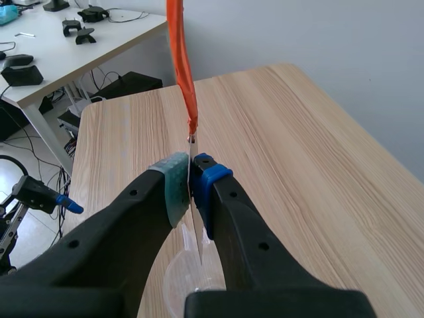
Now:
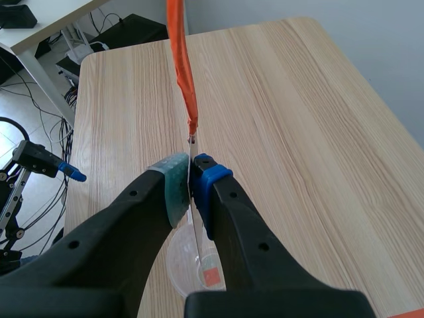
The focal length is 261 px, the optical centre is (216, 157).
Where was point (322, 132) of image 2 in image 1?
[312, 161]
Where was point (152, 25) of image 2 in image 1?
[149, 80]
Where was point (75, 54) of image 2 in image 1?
[76, 108]
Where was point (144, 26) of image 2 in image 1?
[141, 81]
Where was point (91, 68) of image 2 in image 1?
[91, 115]
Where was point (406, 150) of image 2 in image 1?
[394, 172]
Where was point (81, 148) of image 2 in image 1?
[78, 188]
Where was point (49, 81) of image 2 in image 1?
[50, 132]
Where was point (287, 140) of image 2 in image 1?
[279, 170]
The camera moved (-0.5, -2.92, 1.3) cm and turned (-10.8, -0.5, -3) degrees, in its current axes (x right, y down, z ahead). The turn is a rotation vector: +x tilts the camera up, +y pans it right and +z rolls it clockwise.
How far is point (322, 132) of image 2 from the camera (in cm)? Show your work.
Same point in image 1: (312, 161)
Lens distortion: small
Without the rotation = (312, 161) rotated by (10.8, 0.5, 3) degrees = (317, 117)
Shift in y = 117 - 132 = -15 px
Pixels from centre = 117 - 157 = -40 px
Depth = (focal length * move down - pixels from centre * move ahead) / shift = (261 * (-2.92) - (-40) * 1.3) / (-15) = (-762.12 - (-52)) / (-15) = -710.12 / (-15) = 47.3 cm
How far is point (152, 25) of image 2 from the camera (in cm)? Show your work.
Same point in image 1: (149, 80)
Lens distortion: small
Without the rotation = (149, 80) rotated by (10.8, 0.5, 3) degrees = (152, 19)
Shift in y = 19 - 25 = -6 px, too small to triangulate
Depth by eye ≈ 116.8 cm
